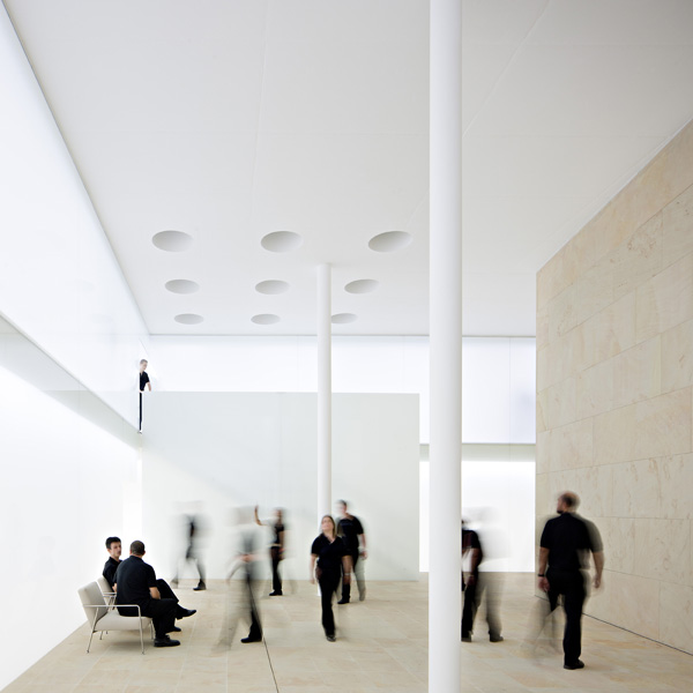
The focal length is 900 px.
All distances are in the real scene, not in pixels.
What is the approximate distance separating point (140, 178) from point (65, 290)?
1967 millimetres

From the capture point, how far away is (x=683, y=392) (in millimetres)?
9156

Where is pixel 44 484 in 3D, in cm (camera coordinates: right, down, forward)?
(-277, 127, 828)

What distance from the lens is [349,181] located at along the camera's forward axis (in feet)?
35.3

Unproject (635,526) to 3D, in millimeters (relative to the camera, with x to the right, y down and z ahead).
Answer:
(3297, 2047, 10273)

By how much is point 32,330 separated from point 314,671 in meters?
3.83

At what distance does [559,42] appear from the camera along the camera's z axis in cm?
750

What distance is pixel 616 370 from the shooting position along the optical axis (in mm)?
10953

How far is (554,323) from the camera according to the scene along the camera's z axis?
1339 centimetres

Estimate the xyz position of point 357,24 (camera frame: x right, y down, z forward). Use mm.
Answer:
(88, -2588, 7254)

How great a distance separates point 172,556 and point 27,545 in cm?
1035

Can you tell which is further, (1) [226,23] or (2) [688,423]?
(2) [688,423]

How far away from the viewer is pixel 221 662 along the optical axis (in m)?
8.41

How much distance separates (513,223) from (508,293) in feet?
13.1

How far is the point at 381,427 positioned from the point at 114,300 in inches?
266

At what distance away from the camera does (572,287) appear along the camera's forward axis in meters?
12.7

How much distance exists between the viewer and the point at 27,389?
7492mm

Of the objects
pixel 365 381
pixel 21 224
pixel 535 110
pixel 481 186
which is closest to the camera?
pixel 21 224

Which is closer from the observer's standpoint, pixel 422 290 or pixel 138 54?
pixel 138 54

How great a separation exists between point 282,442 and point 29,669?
34.8 ft

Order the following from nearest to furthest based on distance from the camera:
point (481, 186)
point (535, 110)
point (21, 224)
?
point (21, 224) → point (535, 110) → point (481, 186)

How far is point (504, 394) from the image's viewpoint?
67.7ft

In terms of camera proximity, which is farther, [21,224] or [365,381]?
[365,381]
